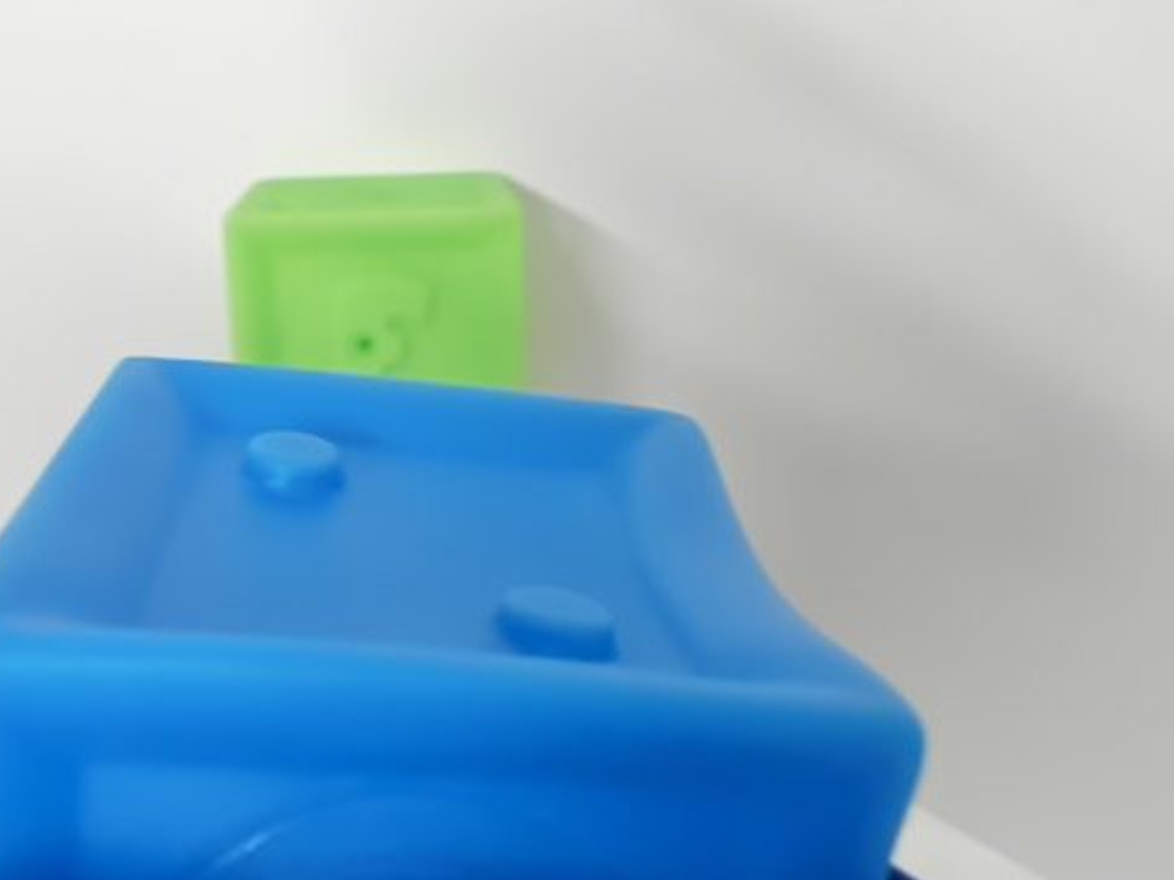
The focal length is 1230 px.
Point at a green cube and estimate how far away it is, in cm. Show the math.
Pixel: (365, 275)
Endpoints: (229, 279), (521, 279)
Apparent size = 521 - 229 = 292 px
Real size ≈ 5.3 cm
Depth = focal length · real size / apparent size = 1230 · 5.3 / 292 = 22.3 cm
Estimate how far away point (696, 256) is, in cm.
27.4
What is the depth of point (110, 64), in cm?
26.0
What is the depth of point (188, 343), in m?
0.277
